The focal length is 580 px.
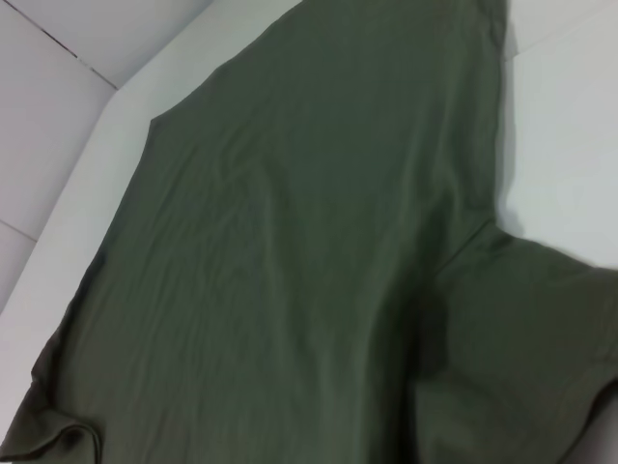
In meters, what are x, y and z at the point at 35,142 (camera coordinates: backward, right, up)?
(-1.043, -0.493, 0.162)

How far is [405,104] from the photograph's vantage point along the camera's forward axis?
40.6cm

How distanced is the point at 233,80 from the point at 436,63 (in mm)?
353

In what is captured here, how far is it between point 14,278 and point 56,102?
1.142ft

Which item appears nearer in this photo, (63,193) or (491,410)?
(491,410)

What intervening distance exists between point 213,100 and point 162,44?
17.43 inches

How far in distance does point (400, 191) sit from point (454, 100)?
7.0 cm

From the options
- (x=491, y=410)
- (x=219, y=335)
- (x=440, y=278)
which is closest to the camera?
(x=491, y=410)

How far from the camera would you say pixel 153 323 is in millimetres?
498

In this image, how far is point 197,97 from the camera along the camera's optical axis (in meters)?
0.769

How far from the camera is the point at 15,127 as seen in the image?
3.350 ft

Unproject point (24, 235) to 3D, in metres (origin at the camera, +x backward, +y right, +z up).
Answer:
(-0.981, -0.481, -0.002)

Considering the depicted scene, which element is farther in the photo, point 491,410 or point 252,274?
point 252,274

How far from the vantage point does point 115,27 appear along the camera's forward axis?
106.8 cm

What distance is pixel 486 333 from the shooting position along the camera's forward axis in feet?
0.852

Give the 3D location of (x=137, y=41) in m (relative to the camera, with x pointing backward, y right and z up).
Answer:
(-1.086, -0.325, 0.356)

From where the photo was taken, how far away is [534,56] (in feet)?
1.129

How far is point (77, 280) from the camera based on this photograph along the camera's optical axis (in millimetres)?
712

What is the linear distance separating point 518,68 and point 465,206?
100 mm

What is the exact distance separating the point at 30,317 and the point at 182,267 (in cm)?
36.9

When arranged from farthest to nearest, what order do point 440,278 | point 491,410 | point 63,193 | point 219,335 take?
1. point 63,193
2. point 219,335
3. point 440,278
4. point 491,410

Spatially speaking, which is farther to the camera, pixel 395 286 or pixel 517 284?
pixel 395 286

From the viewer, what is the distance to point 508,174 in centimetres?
30.7
